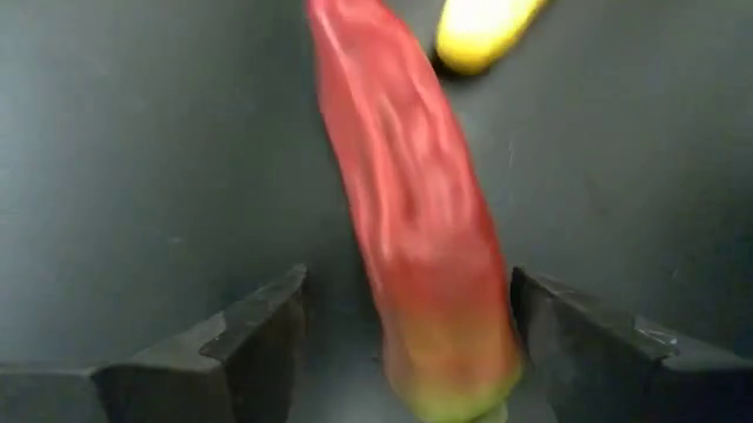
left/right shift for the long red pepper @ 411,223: Left 0.002 m
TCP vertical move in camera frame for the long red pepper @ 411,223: Up
